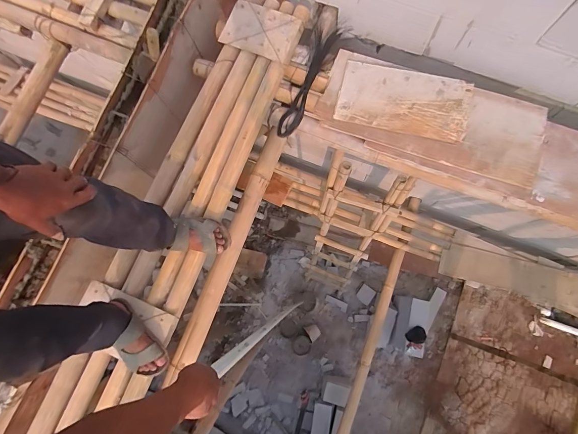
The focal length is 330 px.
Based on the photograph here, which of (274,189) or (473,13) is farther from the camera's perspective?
(274,189)

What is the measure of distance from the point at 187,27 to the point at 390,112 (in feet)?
2.560

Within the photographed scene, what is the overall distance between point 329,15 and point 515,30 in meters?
0.660

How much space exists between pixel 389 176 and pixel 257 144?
1149 millimetres

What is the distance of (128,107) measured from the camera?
113.1 centimetres

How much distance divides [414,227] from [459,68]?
165.6 centimetres

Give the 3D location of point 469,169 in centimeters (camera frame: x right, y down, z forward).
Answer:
(59.8, -15.6, 106.2)

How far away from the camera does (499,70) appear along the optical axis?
3.958 ft

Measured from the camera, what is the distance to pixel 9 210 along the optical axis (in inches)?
19.67

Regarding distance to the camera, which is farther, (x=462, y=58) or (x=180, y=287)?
(x=462, y=58)

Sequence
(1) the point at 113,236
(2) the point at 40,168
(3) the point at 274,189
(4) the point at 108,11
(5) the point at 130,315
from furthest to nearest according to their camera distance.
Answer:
(3) the point at 274,189, (4) the point at 108,11, (5) the point at 130,315, (1) the point at 113,236, (2) the point at 40,168

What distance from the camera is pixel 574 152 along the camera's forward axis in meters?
1.049

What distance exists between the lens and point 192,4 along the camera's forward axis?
46.37 inches

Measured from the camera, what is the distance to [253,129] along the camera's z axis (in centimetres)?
110.4

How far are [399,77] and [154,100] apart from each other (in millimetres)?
864

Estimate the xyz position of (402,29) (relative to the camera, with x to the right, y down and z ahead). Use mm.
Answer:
(422, -694, 1202)

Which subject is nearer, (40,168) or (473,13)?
(40,168)

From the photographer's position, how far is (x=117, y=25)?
1.322m

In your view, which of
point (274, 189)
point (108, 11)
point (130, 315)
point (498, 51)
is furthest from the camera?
point (274, 189)

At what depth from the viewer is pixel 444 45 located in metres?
1.194

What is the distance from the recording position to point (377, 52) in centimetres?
136.4

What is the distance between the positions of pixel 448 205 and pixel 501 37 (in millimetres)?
1728

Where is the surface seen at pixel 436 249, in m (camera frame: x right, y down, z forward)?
(1.237, 0.272, 2.700)
